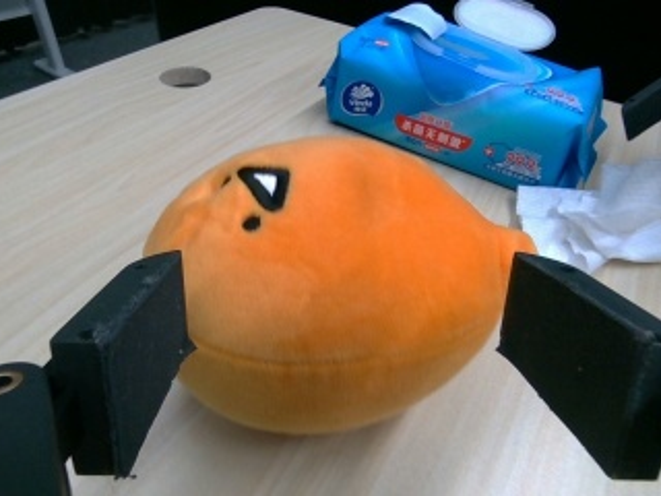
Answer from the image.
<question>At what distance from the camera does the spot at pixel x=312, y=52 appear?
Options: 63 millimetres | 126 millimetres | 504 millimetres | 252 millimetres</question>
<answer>504 millimetres</answer>
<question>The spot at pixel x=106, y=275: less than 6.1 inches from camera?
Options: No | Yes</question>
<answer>No</answer>
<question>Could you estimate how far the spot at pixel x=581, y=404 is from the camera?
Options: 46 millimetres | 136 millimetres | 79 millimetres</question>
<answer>79 millimetres</answer>
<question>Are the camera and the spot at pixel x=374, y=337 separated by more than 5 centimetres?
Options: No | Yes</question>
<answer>Yes</answer>
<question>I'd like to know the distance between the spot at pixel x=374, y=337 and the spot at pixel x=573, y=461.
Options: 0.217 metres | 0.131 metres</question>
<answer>0.131 metres</answer>
